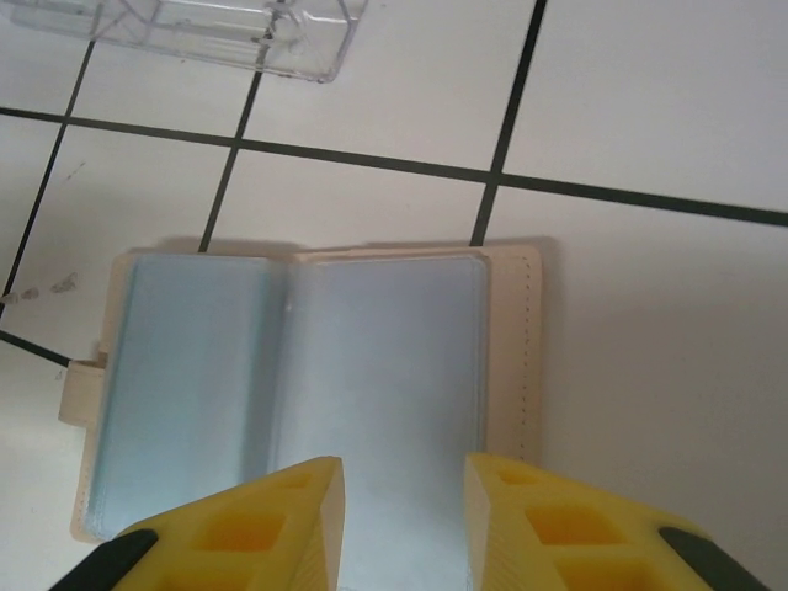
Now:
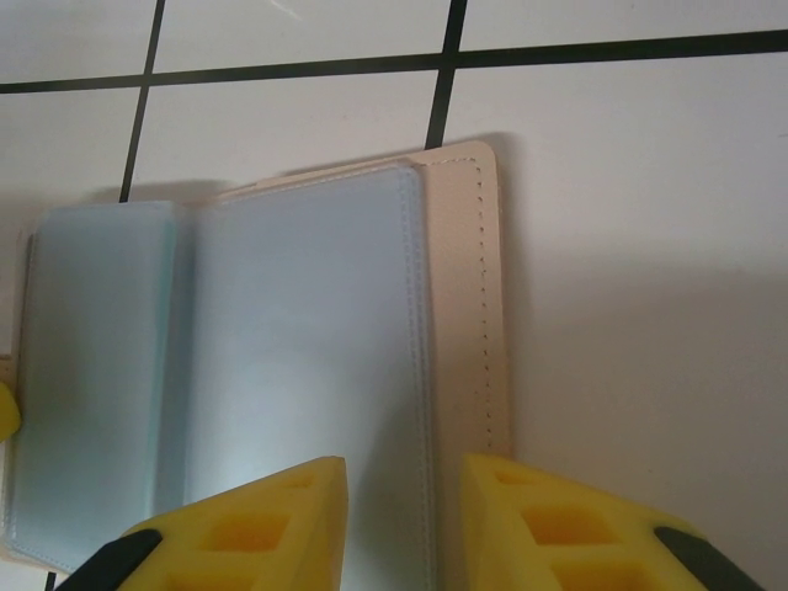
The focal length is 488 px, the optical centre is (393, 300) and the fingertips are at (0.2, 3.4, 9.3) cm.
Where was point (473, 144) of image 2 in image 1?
[525, 247]
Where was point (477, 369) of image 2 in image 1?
[516, 410]
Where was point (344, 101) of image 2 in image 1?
[408, 193]
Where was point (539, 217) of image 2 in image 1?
[571, 305]
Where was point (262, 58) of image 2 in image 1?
[341, 146]
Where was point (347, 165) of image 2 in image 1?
[425, 248]
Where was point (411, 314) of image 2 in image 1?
[473, 369]
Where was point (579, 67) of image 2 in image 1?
[602, 203]
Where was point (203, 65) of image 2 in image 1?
[288, 141]
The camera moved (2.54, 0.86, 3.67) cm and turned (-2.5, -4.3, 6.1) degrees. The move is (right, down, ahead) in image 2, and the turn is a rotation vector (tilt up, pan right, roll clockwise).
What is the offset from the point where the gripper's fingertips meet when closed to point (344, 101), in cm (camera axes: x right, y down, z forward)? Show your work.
In image 1: (408, 193)
Lens distortion: small
Corrected for the turn = (408, 193) rotated by (2.5, 4.3, -6.1) degrees = (432, 167)
Disparity in x = 432 - 344 = 88 px
Pixels from centre = 432 - 393 = 39 px
Depth = (focal length * move right - pixels from centre * move ahead) / disparity = (488 * 2.54 - 39 * 3.67) / 88 = (1239.52 - 143.13) / 88 = 1096.39 / 88 = 12.5 cm
Right of the camera = (x - centre x) * depth / focal length = (344 - 393) * 12.5 / 488 = -1.3 cm
Down from the camera = (y - centre y) * depth / focal length = (101 - 300) * 12.5 / 488 = -5.1 cm
From the fingertips = (right, down, depth) - fingertips = (-1.3, -5.1, 12.5) - (0.2, 3.4, 9.3) = (-1.5, -8.5, 3.2) cm
Between the fingers? no
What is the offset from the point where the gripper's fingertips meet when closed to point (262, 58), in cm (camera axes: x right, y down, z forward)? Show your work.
In image 1: (341, 146)
Lens distortion: small
Corrected for the turn = (341, 146) rotated by (2.5, 4.3, -6.1) degrees = (360, 128)
Disparity in x = 360 - 262 = 98 px
Pixels from centre = 360 - 393 = -33 px
Depth = (focal length * move right - pixels from centre * move ahead) / disparity = (488 * 2.54 - (-33) * 3.67) / 98 = (1239.52 - (-121.11)) / 98 = 1360.63 / 98 = 13.9 cm
Right of the camera = (x - centre x) * depth / focal length = (262 - 393) * 13.9 / 488 = -3.7 cm
Down from the camera = (y - centre y) * depth / focal length = (58 - 300) * 13.9 / 488 = -6.9 cm
From the fingertips = (right, down, depth) - fingertips = (-3.7, -6.9, 13.9) - (0.2, 3.4, 9.3) = (-3.9, -10.3, 4.6) cm
Between the fingers? no
